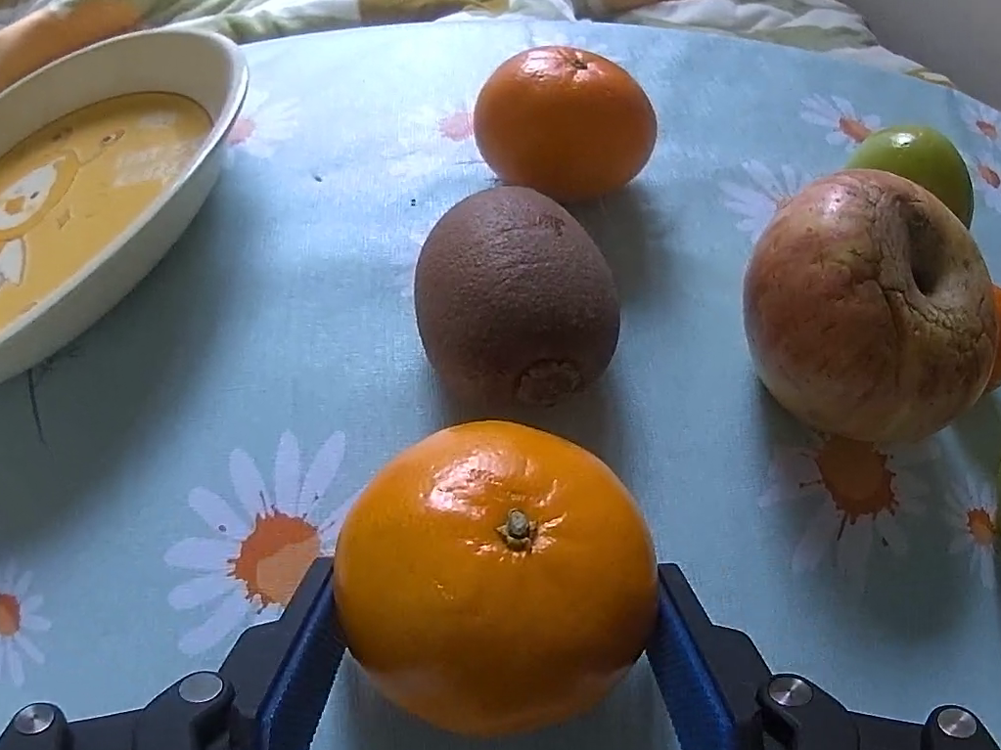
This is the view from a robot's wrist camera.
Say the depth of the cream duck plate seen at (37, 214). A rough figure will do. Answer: 0.18 m
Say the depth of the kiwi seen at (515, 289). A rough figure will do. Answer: 0.13 m
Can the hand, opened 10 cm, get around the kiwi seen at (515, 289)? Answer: Yes
